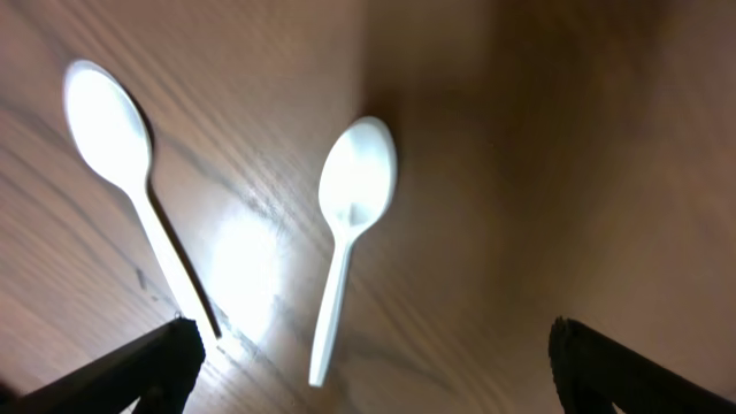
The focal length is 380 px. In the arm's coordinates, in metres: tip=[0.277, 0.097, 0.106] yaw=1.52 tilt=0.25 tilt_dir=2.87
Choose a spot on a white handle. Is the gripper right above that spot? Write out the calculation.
White handle: pixel (326, 332)
Going straight down, the gripper lands at: (358, 226)
Gap right in the image ≈ -0.020 m
Gap up in the image ≈ -0.069 m
Image right, in the arm's axes = (cos(yaw), sin(yaw)) = (cos(1.52), sin(1.52)) = (0.051, 0.999)
Image up, in the arm's axes = (-sin(yaw), cos(yaw)) = (-0.999, 0.051)
Move = gap right × image right + gap up × image up = -0.020 × (0.051, 0.999) + (-0.069) × (-0.999, 0.051) = (0.068, -0.023) m
Target = tip + move = (0.277, 0.097) + (0.068, -0.023) = (0.345, 0.074) m
Distance to move = √(0.068² + (-0.023)²) = 0.072 m
Lined up (within 0.02 m)? 0.072 ≥ 0.02, so no
